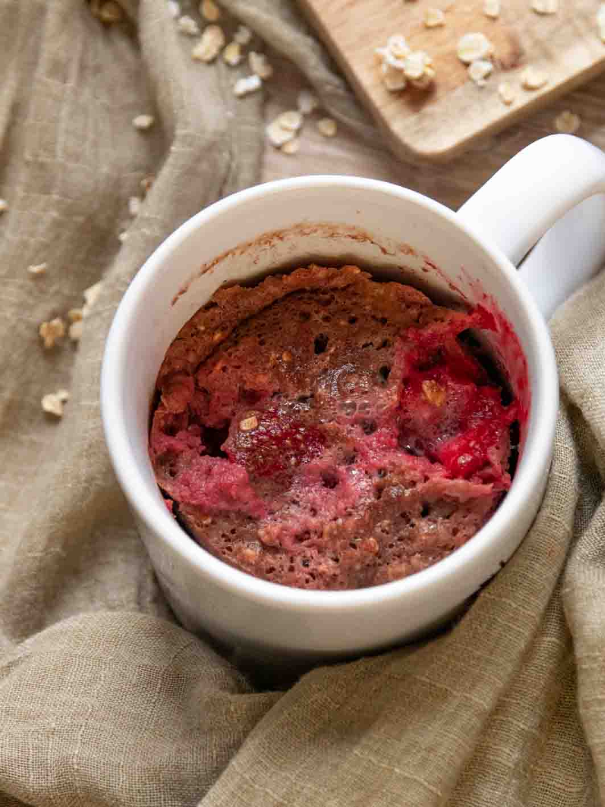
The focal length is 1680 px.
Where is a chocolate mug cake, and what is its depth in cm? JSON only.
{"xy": [330, 430], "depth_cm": 33.4}
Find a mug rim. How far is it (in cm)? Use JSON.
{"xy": [282, 590], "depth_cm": 30.2}
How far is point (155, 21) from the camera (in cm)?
42.9
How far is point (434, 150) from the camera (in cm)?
42.1
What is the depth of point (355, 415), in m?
0.334
